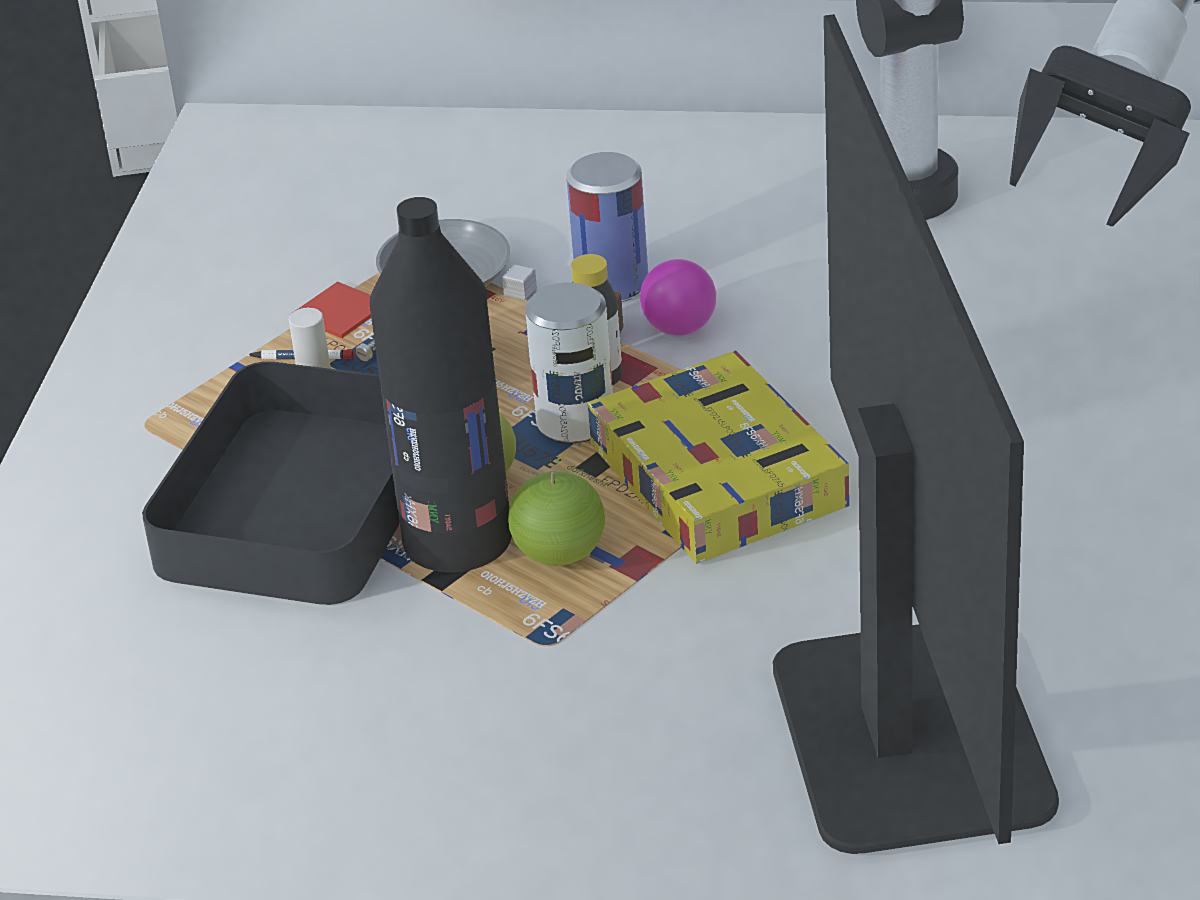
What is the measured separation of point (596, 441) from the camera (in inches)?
90.95

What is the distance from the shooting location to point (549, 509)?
7.082ft

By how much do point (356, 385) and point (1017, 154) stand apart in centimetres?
57.9

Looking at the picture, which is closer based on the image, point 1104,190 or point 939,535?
point 939,535

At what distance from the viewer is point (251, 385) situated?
2369mm

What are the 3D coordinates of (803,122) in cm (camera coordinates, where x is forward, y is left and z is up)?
(272.2, -19.8, 31.8)

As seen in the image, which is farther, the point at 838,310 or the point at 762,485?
the point at 762,485

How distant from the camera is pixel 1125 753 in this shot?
1.996 metres

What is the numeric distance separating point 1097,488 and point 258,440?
2.284 ft

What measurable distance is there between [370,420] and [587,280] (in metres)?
0.220

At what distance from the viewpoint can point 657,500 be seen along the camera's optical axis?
7.297ft

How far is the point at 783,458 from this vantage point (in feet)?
7.285

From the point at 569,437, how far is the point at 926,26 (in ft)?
1.627

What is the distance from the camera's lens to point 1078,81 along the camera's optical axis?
2.305m

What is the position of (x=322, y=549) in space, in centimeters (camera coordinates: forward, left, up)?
(223.4, 22.1, -7.9)

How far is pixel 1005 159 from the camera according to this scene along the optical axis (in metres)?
2.643

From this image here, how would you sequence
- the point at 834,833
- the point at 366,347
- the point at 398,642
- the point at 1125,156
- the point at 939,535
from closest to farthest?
the point at 939,535, the point at 834,833, the point at 398,642, the point at 366,347, the point at 1125,156
